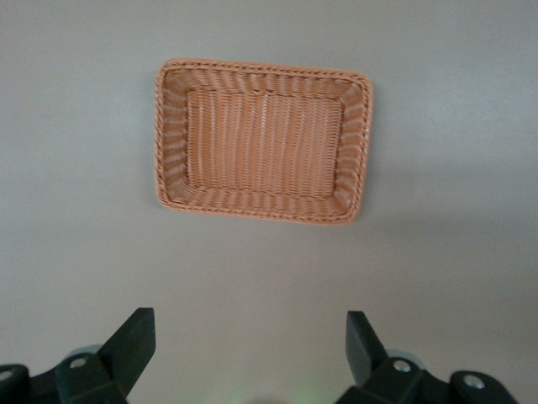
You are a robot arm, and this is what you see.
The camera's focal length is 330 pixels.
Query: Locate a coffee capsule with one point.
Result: Not in frame.
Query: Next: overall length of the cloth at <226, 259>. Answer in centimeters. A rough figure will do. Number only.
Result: No cloth in view.
